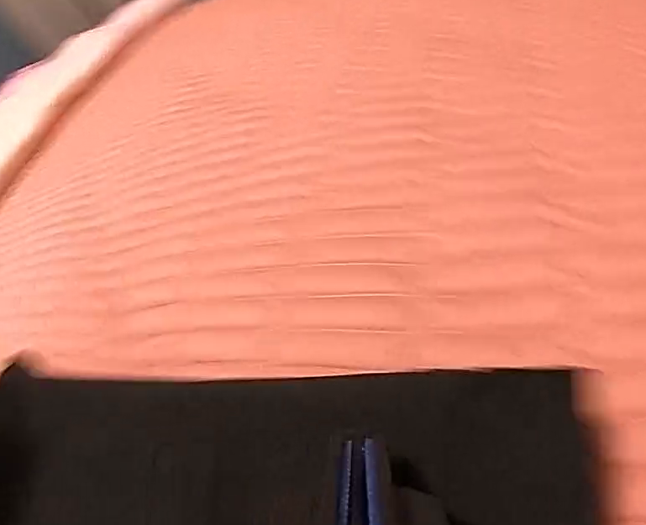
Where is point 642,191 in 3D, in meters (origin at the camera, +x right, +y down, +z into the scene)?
(0.164, -0.041, 0.232)

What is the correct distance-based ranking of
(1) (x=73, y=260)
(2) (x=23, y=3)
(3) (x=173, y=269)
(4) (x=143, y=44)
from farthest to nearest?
(2) (x=23, y=3) > (4) (x=143, y=44) > (1) (x=73, y=260) > (3) (x=173, y=269)

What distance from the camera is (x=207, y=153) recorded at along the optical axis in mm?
467

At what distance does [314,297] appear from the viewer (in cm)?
28.6

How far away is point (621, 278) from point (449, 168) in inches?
5.13

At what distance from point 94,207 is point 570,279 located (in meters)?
0.475

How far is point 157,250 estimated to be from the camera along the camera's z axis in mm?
398

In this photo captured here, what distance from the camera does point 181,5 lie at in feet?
3.828

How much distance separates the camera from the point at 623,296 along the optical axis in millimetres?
202

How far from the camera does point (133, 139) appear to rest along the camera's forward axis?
59.2cm

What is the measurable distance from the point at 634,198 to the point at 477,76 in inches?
6.75

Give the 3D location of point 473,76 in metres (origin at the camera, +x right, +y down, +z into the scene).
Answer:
(0.110, -0.143, 0.364)

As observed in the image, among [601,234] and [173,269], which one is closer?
[601,234]

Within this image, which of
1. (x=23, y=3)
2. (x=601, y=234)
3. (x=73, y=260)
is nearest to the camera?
(x=601, y=234)

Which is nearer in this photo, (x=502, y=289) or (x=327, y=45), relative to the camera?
(x=502, y=289)

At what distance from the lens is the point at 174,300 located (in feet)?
1.132

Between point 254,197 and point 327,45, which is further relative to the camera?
point 327,45

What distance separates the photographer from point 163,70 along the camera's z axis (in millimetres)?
735

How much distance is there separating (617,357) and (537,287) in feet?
0.171

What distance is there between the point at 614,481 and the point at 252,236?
0.265 metres

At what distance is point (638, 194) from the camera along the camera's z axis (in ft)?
0.761

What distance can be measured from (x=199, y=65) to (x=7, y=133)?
50.4 cm

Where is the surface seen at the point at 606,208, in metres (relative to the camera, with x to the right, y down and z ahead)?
(0.143, -0.031, 0.236)
